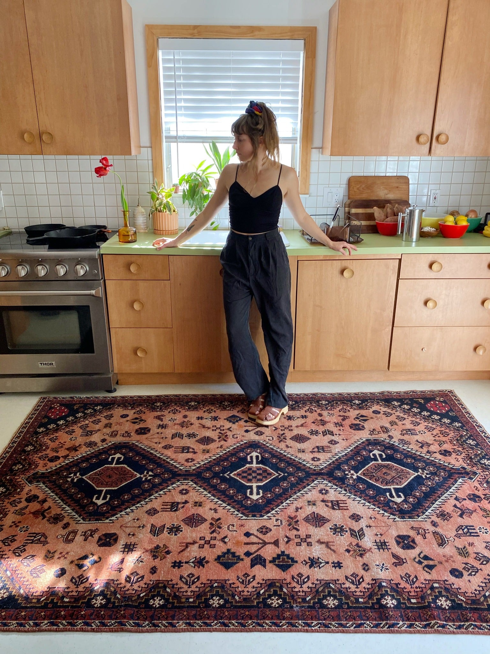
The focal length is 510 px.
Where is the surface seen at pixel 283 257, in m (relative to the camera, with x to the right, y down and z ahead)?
(0.19, -0.35, 2.58)

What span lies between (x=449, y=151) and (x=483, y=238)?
56cm

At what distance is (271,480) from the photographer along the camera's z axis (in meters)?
2.32

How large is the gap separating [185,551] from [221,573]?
17 cm

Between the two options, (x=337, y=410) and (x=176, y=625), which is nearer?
(x=176, y=625)

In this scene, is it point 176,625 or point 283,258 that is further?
point 283,258

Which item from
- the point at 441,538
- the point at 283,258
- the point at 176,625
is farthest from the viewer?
the point at 283,258

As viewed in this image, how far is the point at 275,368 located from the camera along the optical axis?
2.74m

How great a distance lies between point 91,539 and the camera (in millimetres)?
1993

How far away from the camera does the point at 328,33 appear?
302cm

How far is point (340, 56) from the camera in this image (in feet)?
9.15

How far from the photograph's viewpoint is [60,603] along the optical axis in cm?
173

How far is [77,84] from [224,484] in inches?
87.7

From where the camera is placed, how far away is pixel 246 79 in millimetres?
3121

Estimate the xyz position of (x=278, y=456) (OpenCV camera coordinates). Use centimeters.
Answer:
(17, 63, 250)

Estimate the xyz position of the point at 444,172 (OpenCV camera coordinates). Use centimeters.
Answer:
(129, -100, 333)

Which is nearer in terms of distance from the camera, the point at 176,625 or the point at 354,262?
the point at 176,625

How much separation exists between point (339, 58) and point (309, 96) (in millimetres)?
361

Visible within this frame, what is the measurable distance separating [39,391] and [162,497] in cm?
128

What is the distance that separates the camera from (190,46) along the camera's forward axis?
304 centimetres

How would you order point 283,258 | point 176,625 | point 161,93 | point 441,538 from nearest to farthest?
point 176,625
point 441,538
point 283,258
point 161,93

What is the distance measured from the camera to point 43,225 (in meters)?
3.19

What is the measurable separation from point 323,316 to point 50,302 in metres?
1.55
